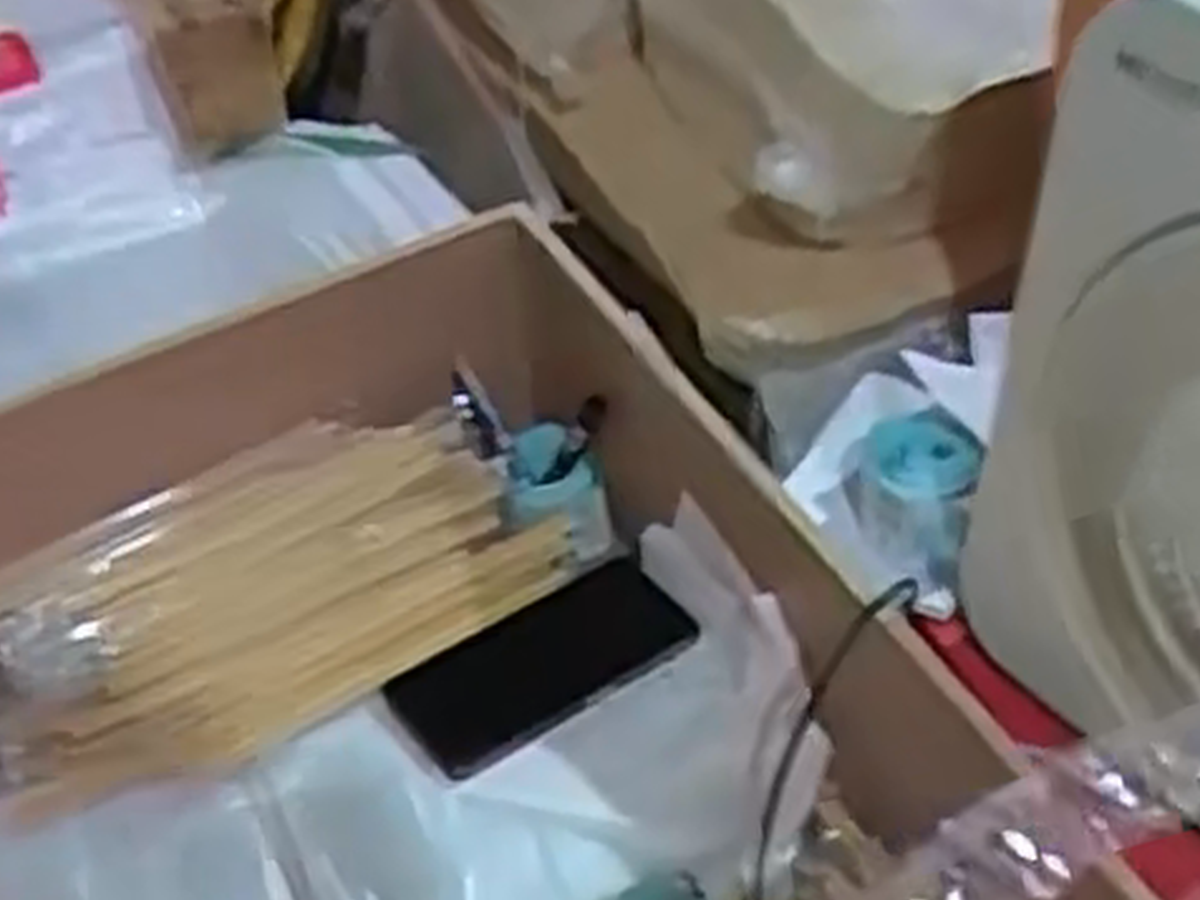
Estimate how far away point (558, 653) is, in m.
0.94
